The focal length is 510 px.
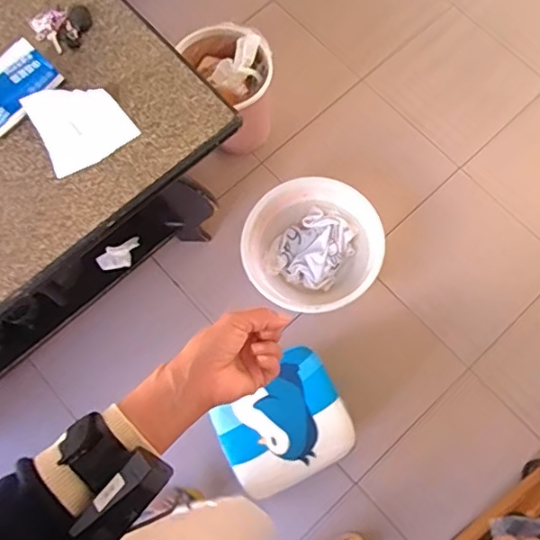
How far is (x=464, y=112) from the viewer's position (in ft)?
4.70

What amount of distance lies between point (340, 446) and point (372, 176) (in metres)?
0.75

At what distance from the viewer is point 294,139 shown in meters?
1.48

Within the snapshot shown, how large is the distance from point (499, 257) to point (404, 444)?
54.8 centimetres

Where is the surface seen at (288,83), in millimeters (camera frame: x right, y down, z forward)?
(61, -542, 1506)

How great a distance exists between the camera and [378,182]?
141.3 centimetres

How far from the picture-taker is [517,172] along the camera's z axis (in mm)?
1354

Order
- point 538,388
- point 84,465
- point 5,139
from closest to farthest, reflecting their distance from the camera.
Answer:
point 84,465
point 5,139
point 538,388

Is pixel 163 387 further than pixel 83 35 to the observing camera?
No

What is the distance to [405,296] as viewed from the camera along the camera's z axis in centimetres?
127.5

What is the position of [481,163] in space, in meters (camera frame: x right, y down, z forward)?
(0.600, -0.300, 1.382)

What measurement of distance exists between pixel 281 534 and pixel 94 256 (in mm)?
769

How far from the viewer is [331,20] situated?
1574 millimetres

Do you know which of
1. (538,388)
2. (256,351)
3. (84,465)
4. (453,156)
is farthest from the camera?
(453,156)

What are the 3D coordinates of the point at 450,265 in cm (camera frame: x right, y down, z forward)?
(48.1, -1.2, 130.6)

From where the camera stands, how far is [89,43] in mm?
1077

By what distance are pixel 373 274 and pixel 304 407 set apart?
0.38 m

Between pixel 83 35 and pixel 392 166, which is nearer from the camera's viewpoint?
pixel 83 35

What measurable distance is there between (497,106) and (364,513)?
3.805ft

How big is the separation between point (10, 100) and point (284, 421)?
0.80 m

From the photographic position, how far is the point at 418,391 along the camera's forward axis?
1.25 metres

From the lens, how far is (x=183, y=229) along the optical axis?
1332 millimetres
